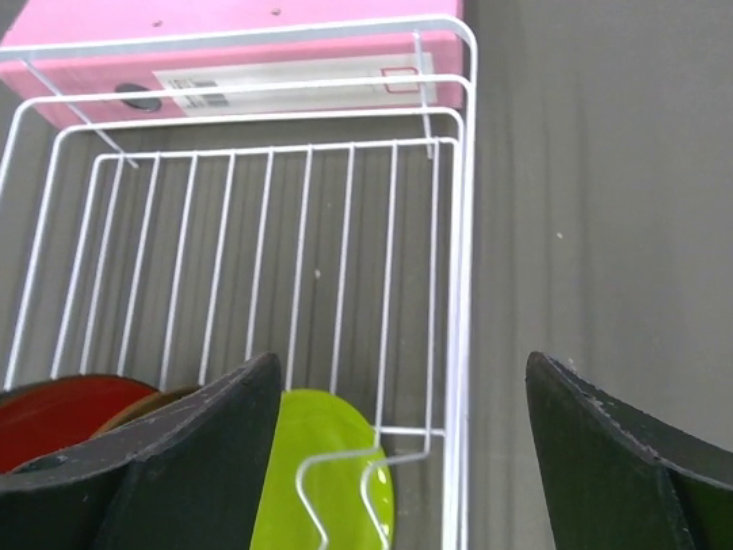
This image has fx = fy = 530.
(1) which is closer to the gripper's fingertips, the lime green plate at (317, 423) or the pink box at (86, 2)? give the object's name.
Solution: the lime green plate
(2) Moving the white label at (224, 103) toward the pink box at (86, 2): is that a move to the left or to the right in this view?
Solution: left
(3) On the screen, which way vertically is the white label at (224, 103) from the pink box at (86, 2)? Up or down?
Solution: down
